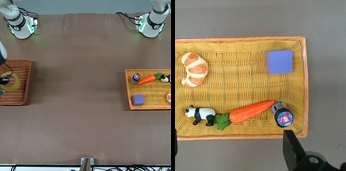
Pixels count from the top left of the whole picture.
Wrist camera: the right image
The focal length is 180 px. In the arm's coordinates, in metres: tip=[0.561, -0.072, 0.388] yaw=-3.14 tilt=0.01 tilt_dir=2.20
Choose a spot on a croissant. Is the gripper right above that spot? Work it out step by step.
Croissant: at (194, 69)
Where the gripper would land: (237, 80)
Gap right in the image: about -0.116 m
Gap up in the image: about 0.042 m
Image right, in the arm's axes = (cos(yaw), sin(yaw)) = (cos(-3.14), sin(-3.14)) = (-1.000, -0.002)
Image up, in the arm's axes = (-sin(yaw), cos(yaw)) = (0.002, -1.000)
Move = gap right * image right + gap up * image up = -0.116 * (-1.000, -0.002) + 0.042 * (0.002, -1.000) = (0.116, -0.042) m
Target = tip + move = (0.561, -0.072) + (0.116, -0.042) = (0.677, -0.114) m
Length of the move = sqrt(0.116^2 + (-0.042)^2) = 0.123 m
Lined up (within 0.02 m)? 0.123 >= 0.02, so no
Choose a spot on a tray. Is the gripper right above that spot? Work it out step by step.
Tray: at (232, 42)
Where the gripper would land: (237, 80)
Gap right in the image: about -0.009 m
Gap up in the image: about 0.113 m
Image right, in the arm's axes = (cos(yaw), sin(yaw)) = (cos(-3.14), sin(-3.14)) = (-1.000, -0.002)
Image up, in the arm's axes = (-sin(yaw), cos(yaw)) = (0.002, -1.000)
Move = gap right * image right + gap up * image up = -0.009 * (-1.000, -0.002) + 0.113 * (0.002, -1.000) = (0.009, -0.113) m
Target = tip + move = (0.561, -0.072) + (0.009, -0.113) = (0.570, -0.185) m
Length of the move = sqrt(0.009^2 + (-0.113)^2) = 0.113 m
Lined up (within 0.02 m)? 0.113 >= 0.02, so no
